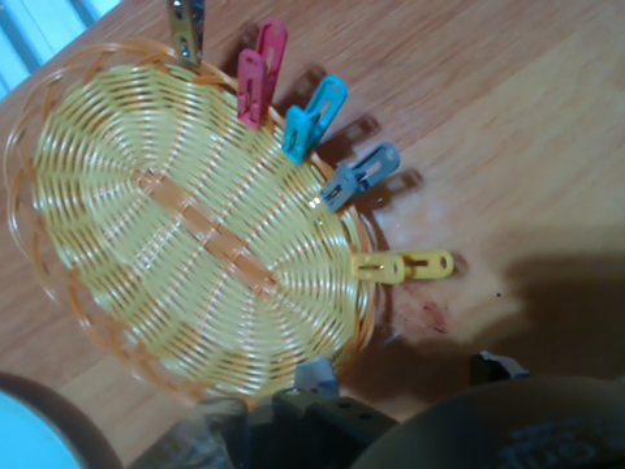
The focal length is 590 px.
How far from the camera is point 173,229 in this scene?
1.071 ft

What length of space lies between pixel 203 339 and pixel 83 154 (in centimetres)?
12.3

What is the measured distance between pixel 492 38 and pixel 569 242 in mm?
112

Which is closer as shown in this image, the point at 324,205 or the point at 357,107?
the point at 324,205

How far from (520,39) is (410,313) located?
0.500ft

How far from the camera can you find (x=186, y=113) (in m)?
0.320

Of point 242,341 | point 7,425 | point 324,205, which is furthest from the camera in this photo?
point 7,425

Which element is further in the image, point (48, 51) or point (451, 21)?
point (48, 51)

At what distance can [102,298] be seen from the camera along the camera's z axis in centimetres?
31.2

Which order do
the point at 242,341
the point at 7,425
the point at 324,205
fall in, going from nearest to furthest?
the point at 324,205
the point at 242,341
the point at 7,425

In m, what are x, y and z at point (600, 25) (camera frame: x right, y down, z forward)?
(0.145, -0.105, 0.302)

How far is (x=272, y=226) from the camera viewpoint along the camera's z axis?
0.316 m

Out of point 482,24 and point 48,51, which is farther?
point 48,51

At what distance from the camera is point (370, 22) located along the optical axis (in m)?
0.320

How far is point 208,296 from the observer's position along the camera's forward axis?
32.4 cm

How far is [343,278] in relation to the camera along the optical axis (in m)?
0.302

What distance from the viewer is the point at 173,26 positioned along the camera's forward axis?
26.8 centimetres

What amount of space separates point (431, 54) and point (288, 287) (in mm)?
145

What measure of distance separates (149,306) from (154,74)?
0.408ft

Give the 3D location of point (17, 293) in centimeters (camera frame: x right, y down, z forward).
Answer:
(-17.7, 3.6, 35.1)

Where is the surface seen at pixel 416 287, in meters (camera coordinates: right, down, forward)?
(0.055, 0.028, 0.315)

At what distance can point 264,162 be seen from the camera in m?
0.313

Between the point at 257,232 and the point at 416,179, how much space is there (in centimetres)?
9.0
